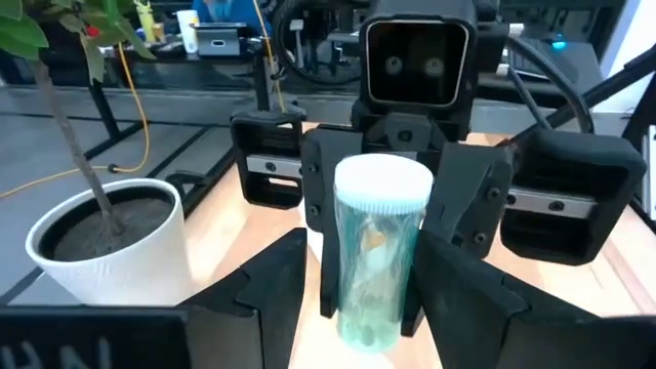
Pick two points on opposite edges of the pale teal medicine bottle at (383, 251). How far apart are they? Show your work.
Actual span ≈ 6.1 cm
Endpoints: (383, 154), (383, 350)
Span in the image = 350 - 154 = 196 px
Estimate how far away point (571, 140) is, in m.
0.138
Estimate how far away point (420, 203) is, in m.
0.086
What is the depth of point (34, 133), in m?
2.878
